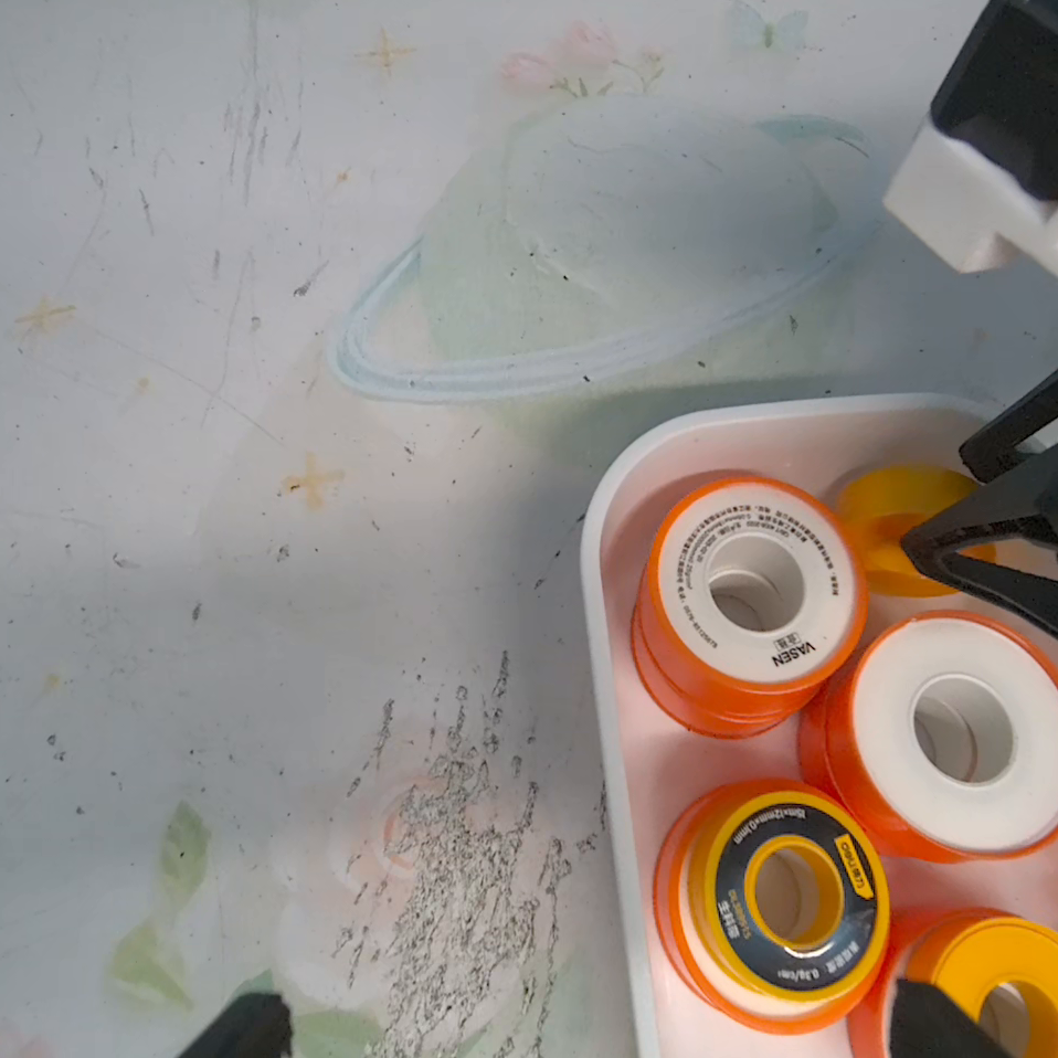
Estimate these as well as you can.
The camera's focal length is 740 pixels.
[request] If the image were rotated a full 360 degrees, which side would the white-faced orange roll at (751, 592) be on, right or left?
[reply] right
[request] Which way should the printed orange roll at (765, 881) slide to reach the farther side edge of the photo, right or left?
[reply] left
[request] From the viewpoint of someone looking back toward the camera, is the printed orange roll at (765, 881) on their right or left?
[reply] left
[request] To move the white-faced orange roll at (751, 592) toward the frame edge it is already nearest, should the wrist yaw left or right?
[reply] left
